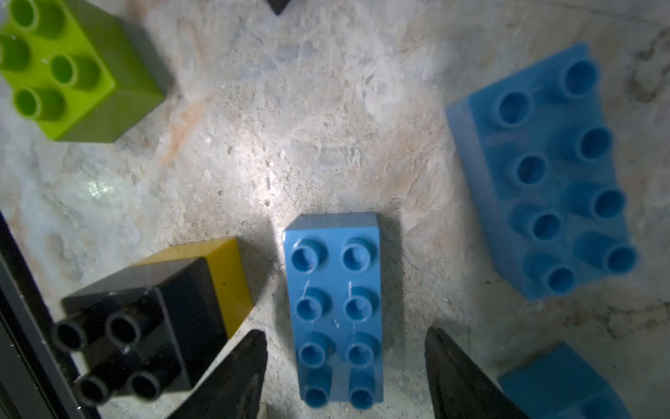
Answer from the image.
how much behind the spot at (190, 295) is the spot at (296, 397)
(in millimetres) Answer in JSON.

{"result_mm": 42}

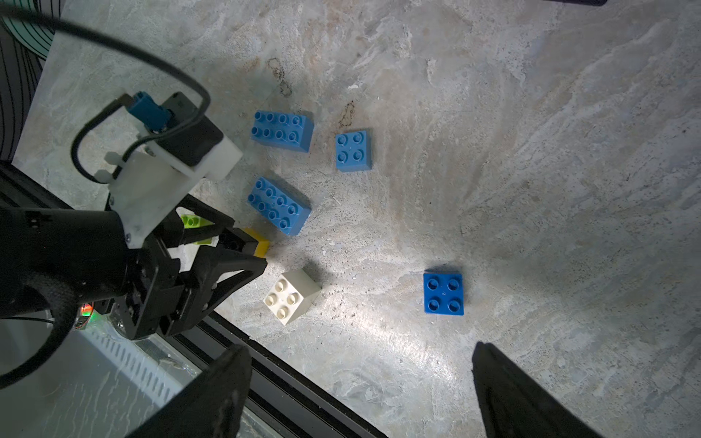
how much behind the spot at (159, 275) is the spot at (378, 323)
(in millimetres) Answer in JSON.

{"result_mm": 73}

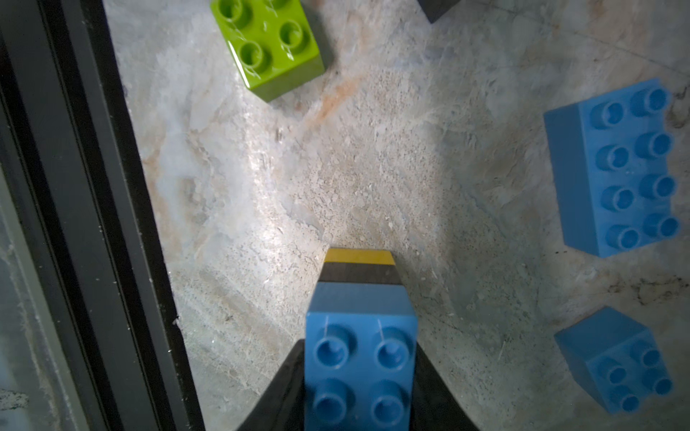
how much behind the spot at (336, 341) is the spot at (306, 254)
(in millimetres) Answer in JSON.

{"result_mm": 54}

